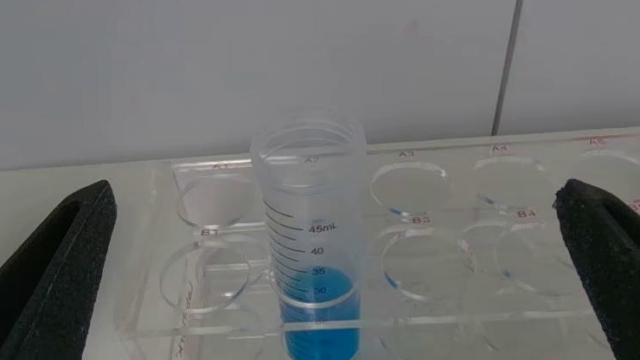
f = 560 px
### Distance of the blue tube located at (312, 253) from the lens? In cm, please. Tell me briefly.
About 16.1 centimetres from the camera.

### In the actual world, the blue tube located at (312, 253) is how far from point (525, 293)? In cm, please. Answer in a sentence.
It comes to 13.3 centimetres.

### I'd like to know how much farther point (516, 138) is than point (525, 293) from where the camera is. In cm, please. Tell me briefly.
About 11.2 centimetres.

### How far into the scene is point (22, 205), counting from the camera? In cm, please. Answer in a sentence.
It's about 33.6 centimetres away.

